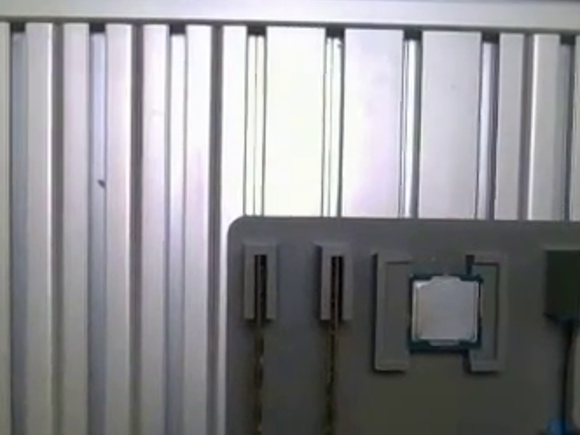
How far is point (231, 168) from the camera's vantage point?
35.3 centimetres

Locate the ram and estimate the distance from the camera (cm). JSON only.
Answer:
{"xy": [329, 383], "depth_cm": 33.9}

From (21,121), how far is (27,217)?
0.158 ft

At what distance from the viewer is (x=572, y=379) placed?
1.101 ft

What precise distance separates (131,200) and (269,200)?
70 millimetres

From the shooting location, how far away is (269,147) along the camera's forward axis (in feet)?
1.16

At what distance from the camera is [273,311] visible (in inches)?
12.72

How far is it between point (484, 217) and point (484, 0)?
109mm

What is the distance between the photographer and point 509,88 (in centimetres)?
36.3

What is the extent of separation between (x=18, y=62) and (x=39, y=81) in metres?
0.01

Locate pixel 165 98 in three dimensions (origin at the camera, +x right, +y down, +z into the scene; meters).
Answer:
(-0.063, -0.059, 0.354)

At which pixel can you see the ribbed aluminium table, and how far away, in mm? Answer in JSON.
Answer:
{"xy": [16, 313], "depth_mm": 342}

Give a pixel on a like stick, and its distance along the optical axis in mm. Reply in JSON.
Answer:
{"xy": [257, 383], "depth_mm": 338}

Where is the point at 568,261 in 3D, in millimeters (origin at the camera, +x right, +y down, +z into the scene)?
(130, 21, 327)

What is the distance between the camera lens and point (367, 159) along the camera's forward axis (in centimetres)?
35.6

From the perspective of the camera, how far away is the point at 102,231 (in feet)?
1.14

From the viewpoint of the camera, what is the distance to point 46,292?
343 millimetres

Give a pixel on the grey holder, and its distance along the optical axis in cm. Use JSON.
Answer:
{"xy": [435, 421], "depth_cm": 34.2}
